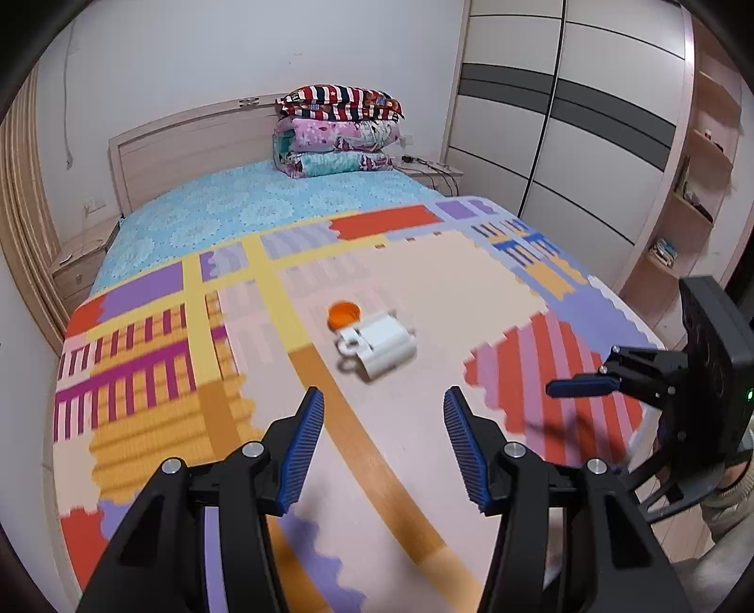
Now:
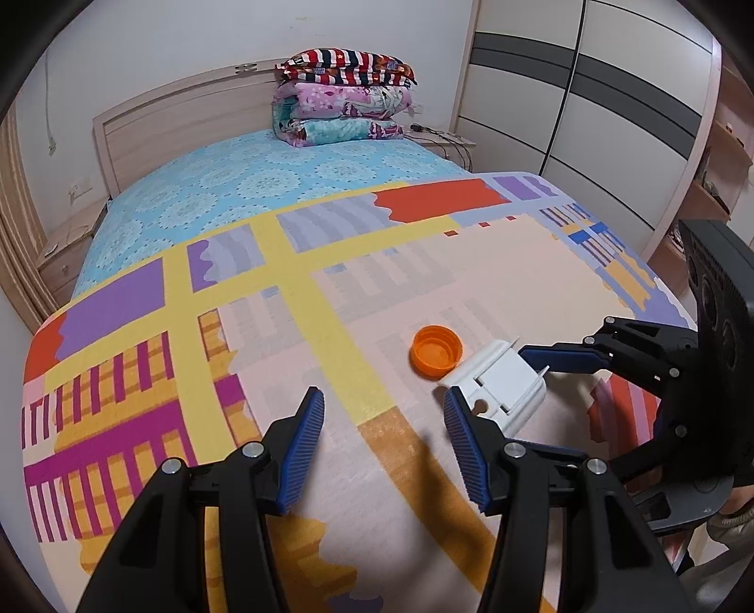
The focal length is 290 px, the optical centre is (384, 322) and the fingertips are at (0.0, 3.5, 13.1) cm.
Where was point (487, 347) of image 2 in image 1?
[373, 311]
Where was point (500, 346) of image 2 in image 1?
[381, 310]
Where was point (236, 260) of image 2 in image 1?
[231, 264]
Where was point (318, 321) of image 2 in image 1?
[276, 298]
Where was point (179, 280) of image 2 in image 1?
[193, 275]
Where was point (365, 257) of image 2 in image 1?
[313, 263]
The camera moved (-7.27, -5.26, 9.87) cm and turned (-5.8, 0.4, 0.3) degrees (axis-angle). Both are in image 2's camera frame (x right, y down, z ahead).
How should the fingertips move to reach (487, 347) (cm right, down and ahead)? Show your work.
Match in image 1: (373, 311)
Lens distortion: small
Without the rotation = (373, 311) rotated by (5.8, -0.4, -0.3) degrees = (371, 281)
Disparity in x = 371 - 487 = -116 px
Pixels from centre = 371 - 384 = -13 px
Depth = (focal length * move right - pixels from centre * move ahead) / disparity = (290 * (-7.27) - (-13) * 9.87) / (-116) = (-2108.3 - (-128.31)) / (-116) = -1979.99 / (-116) = 17.1 cm
Right of the camera ≈ 6.4 cm
Down from the camera ≈ 1.5 cm
Offset = (right, down, depth) - fingertips = (6.4, 1.5, 17.1) - (0.0, 3.5, 13.1) = (6.4, -2.0, 4.0) cm
Would closing now pinch that exact spot? no
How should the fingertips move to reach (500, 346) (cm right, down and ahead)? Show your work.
Match in image 1: (381, 310)
Lens distortion: small
Without the rotation = (381, 310) rotated by (5.8, -0.4, -0.3) degrees = (379, 280)
Disparity in x = 379 - 500 = -121 px
Pixels from centre = 379 - 384 = -5 px
Depth = (focal length * move right - pixels from centre * move ahead) / disparity = (290 * (-7.27) - (-5) * 9.87) / (-121) = (-2108.3 - (-49.35)) / (-121) = -2058.95 / (-121) = 17.0 cm
Right of the camera ≈ 7.2 cm
Down from the camera ≈ 1.5 cm
Offset = (right, down, depth) - fingertips = (7.2, 1.5, 17.0) - (0.0, 3.5, 13.1) = (7.2, -2.0, 3.9) cm
Would closing now pinch that exact spot? no
